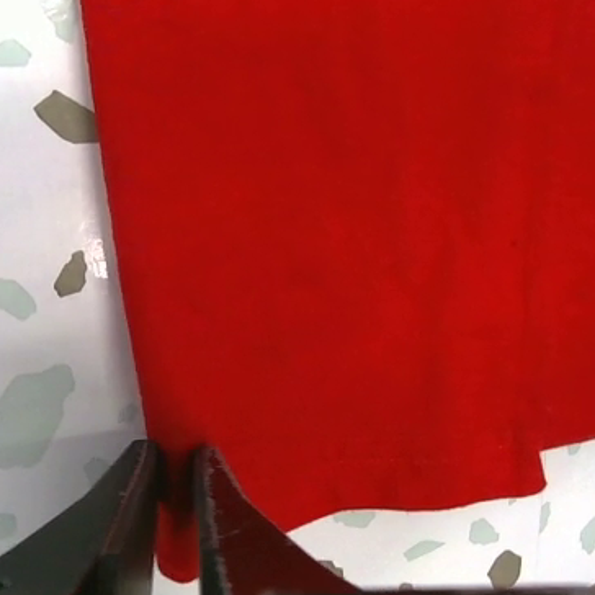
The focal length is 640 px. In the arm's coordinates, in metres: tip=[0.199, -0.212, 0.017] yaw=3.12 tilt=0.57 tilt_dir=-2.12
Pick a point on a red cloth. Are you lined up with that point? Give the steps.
Red cloth: at (416, 185)
Where the gripper would land: (169, 445)
Error right in the picture: about 0.061 m
Error up in the picture: about 0.059 m
Picture right, in the arm's axes = (cos(yaw), sin(yaw)) = (cos(3.12), sin(3.12)) = (-1.000, 0.022)
Picture up, in the arm's axes = (-sin(yaw), cos(yaw)) = (-0.022, -1.000)
Move = error right * picture right + error up * picture up = 0.061 * (-1.000, 0.022) + 0.059 * (-0.022, -1.000) = (-0.062, -0.058) m
Target = tip + move = (0.199, -0.212) + (-0.062, -0.058) = (0.137, -0.270) m
Length of the move = sqrt((-0.062)^2 + (-0.058)^2) = 0.085 m
Lined up (within 0.02 m)? 0.085 >= 0.02, so no
